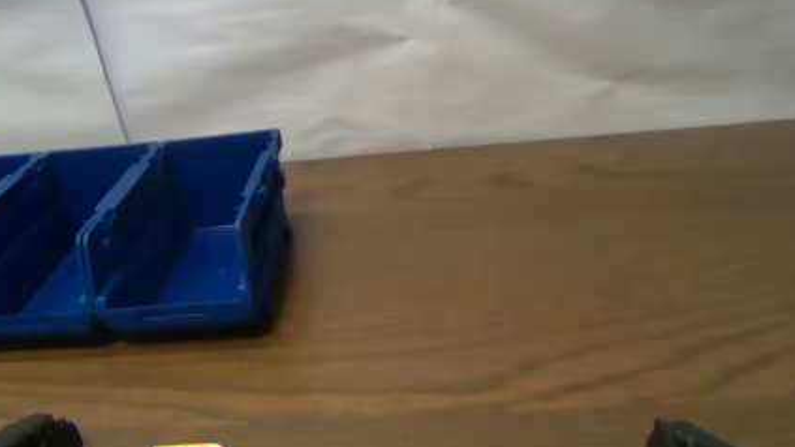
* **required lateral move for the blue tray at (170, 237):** Left
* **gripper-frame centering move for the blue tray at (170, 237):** Left 0.16 m, then down 0.15 m
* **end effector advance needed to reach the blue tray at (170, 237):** 0.34 m
